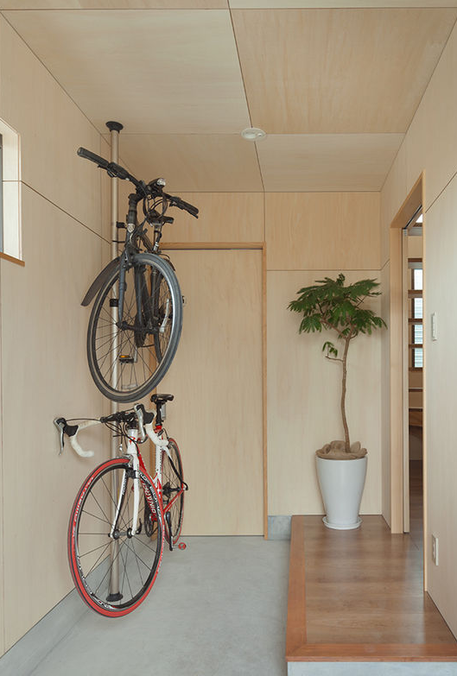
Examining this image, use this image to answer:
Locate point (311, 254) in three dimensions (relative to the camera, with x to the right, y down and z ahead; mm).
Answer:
(618, -626, 5096)

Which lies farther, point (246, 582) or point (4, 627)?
point (246, 582)

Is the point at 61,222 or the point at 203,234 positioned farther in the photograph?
the point at 203,234

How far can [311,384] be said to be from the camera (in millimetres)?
5094

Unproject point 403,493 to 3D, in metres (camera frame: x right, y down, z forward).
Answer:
(1.14, 1.01, 4.58)

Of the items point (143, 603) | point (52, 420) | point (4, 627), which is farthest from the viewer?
point (143, 603)

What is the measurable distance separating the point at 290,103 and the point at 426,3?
1.05 metres

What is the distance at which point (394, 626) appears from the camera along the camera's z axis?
9.66ft

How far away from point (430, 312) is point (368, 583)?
1.42 m

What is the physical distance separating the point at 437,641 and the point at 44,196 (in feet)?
7.91

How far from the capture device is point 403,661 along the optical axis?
263 cm

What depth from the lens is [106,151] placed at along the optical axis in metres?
3.98

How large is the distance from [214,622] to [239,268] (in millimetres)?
2527

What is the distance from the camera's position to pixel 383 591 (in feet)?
11.1

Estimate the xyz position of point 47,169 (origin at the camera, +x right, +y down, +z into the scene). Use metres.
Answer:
(-0.80, -0.74, 2.98)

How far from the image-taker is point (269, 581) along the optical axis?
409cm

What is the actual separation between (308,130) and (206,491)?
2.67m

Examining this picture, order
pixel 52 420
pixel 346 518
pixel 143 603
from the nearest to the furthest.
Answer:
1. pixel 52 420
2. pixel 143 603
3. pixel 346 518

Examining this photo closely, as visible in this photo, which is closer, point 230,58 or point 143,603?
point 230,58

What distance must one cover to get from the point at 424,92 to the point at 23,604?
288 cm

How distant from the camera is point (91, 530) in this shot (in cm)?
364

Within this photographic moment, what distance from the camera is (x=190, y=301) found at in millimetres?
5104

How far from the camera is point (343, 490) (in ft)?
15.3
